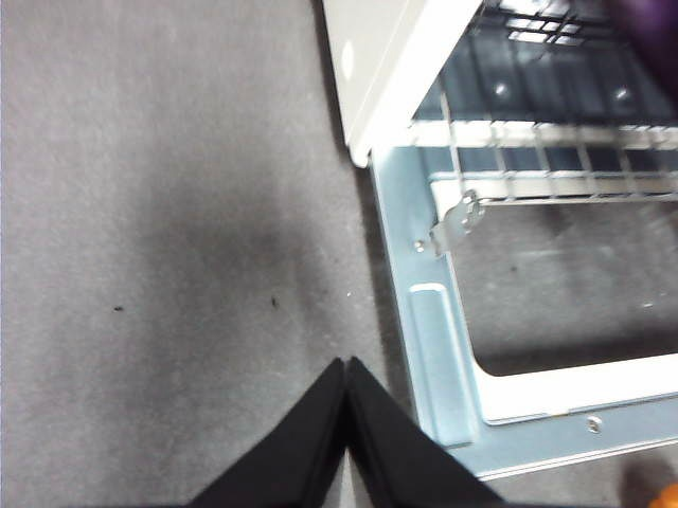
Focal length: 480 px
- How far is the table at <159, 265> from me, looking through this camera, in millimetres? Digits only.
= 245
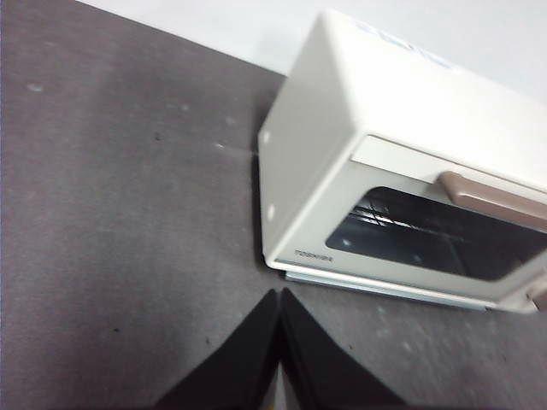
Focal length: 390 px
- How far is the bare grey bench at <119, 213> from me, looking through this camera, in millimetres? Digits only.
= 380
